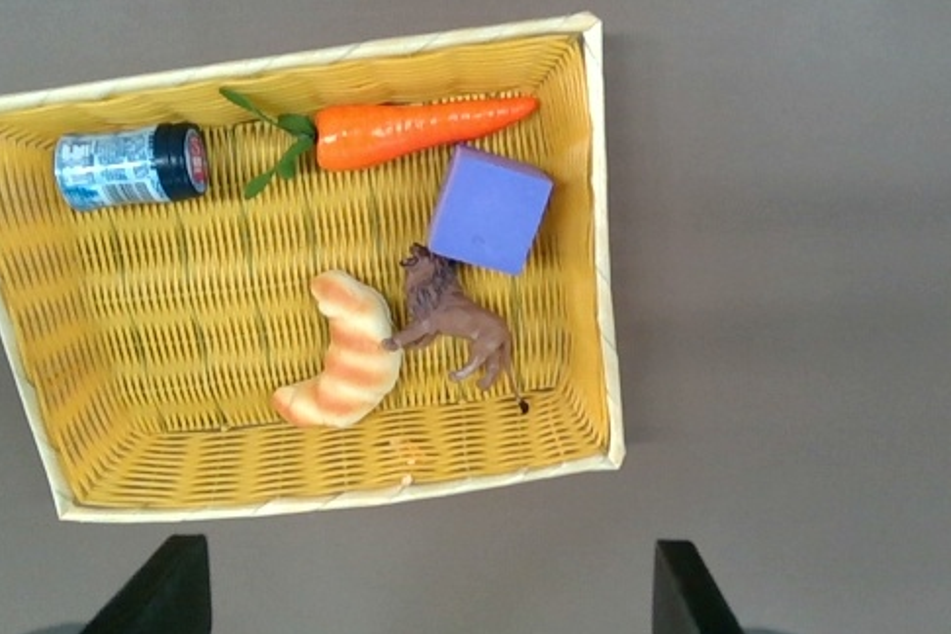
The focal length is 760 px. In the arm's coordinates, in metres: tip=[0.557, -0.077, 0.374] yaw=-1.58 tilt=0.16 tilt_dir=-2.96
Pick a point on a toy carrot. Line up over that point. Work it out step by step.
Toy carrot: pixel (353, 135)
Where the gripper would land: (451, 243)
Gap right in the image ≈ -0.059 m
Gap up in the image ≈ 0.063 m
Image right, in the arm's axes = (cos(yaw), sin(yaw)) = (cos(-1.58), sin(-1.58)) = (-0.009, -1.000)
Image up, in the arm's axes = (-sin(yaw), cos(yaw)) = (1.000, -0.009)
Move = gap right · image right + gap up · image up = -0.059 · (-0.009, -1.000) + 0.063 · (1.000, -0.009) = (0.064, 0.058) m
Goal = tip + move = (0.557, -0.077) + (0.064, 0.058) = (0.621, -0.019) m
Length of the move = √(0.064² + 0.058²) = 0.086 m
Already lined up (within 0.02 m)? 0.086 ≥ 0.02, so no
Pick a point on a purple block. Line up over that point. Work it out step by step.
Purple block: pixel (492, 204)
Where the gripper would land: (451, 243)
Gap right in the image ≈ 0.025 m
Gap up in the image ≈ 0.023 m
Image right, in the arm's axes = (cos(yaw), sin(yaw)) = (cos(-1.58), sin(-1.58)) = (-0.009, -1.000)
Image up, in the arm's axes = (-sin(yaw), cos(yaw)) = (1.000, -0.009)
Move = gap right · image right + gap up · image up = 0.025 · (-0.009, -1.000) + 0.023 · (1.000, -0.009) = (0.023, -0.025) m
Goal = tip + move = (0.557, -0.077) + (0.023, -0.025) = (0.580, -0.102) m
Length of the move = √(0.023² + (-0.025)²) = 0.034 m
Already lined up (within 0.02 m)? 0.034 ≥ 0.02, so no
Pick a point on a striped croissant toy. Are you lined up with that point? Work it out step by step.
Striped croissant toy: pixel (361, 370)
Where the gripper would land: (451, 243)
Gap right in the image ≈ -0.064 m
Gap up in the image ≈ -0.094 m
Image right, in the arm's axes = (cos(yaw), sin(yaw)) = (cos(-1.58), sin(-1.58)) = (-0.009, -1.000)
Image up, in the arm's axes = (-sin(yaw), cos(yaw)) = (1.000, -0.009)
Move = gap right · image right + gap up · image up = -0.064 · (-0.009, -1.000) + (-0.094) · (1.000, -0.009) = (-0.093, 0.065) m
Goal = tip + move = (0.557, -0.077) + (-0.093, 0.065) = (0.464, -0.012) m
Length of the move = √((-0.093)² + 0.065²) = 0.113 m
Lined up (within 0.02 m)? 0.113 ≥ 0.02, so no
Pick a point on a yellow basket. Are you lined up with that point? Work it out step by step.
Yellow basket: pixel (153, 321)
Where the gripper would land: (451, 243)
Gap right in the image ≈ -0.212 m
Gap up in the image ≈ -0.065 m
Image right, in the arm's axes = (cos(yaw), sin(yaw)) = (cos(-1.58), sin(-1.58)) = (-0.009, -1.000)
Image up, in the arm's axes = (-sin(yaw), cos(yaw)) = (1.000, -0.009)
Move = gap right · image right + gap up · image up = -0.212 · (-0.009, -1.000) + (-0.065) · (1.000, -0.009) = (-0.063, 0.213) m
Goal = tip + move = (0.557, -0.077) + (-0.063, 0.213) = (0.494, 0.136) m
Length of the move = √((-0.063)² + 0.213²) = 0.222 m
Lined up (within 0.02 m)? 0.222 ≥ 0.02, so no
